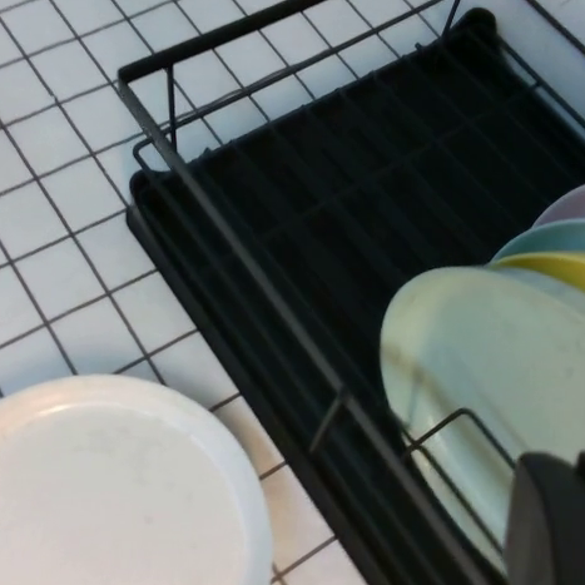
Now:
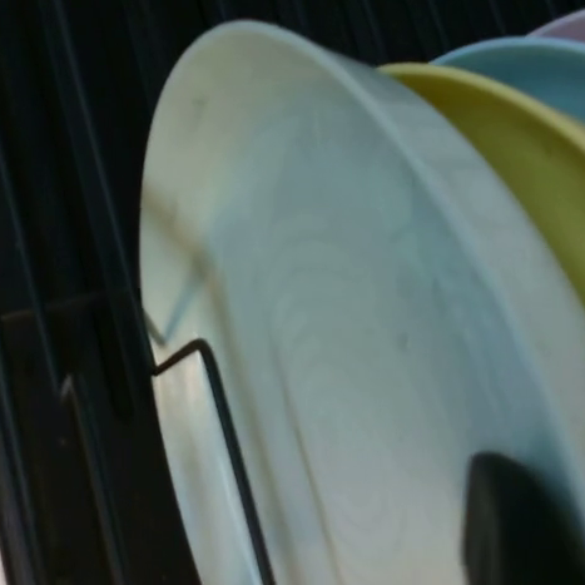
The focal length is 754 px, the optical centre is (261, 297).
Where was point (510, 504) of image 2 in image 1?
on the gripper
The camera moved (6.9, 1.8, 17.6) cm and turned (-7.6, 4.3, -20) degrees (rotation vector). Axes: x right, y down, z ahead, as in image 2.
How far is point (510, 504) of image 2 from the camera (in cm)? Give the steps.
In image 1: it moves with the camera, so can't triangulate
Depth by eye: about 9.5 cm
